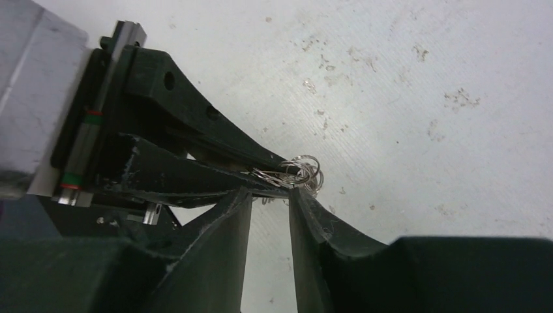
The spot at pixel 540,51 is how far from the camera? 12.3in
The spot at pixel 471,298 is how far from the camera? 1.2in
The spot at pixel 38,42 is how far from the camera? 2.4in
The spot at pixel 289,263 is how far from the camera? 12.8in
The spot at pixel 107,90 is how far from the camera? 4.3in
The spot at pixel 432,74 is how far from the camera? 12.7in
